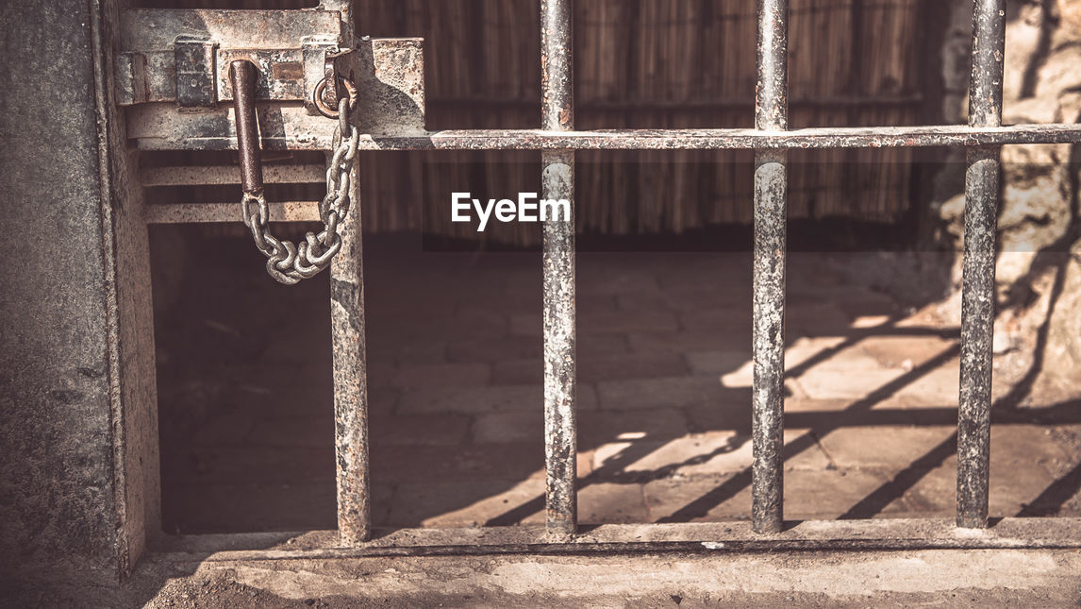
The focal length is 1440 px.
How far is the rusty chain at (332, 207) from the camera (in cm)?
74.5
